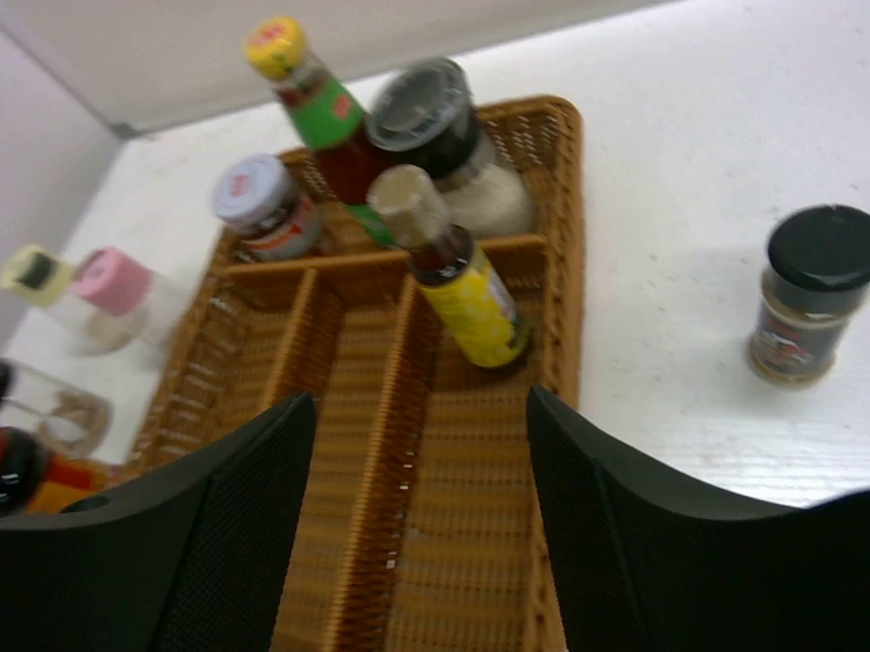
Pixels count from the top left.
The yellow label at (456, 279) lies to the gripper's right.
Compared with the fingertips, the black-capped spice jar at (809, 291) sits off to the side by 15.2 cm right.
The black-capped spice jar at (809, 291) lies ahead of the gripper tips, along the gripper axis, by 6.4 cm.
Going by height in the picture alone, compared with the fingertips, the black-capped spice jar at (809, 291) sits higher.
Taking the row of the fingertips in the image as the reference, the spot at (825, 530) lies below it.
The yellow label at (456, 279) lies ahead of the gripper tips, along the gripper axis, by 10.7 cm.
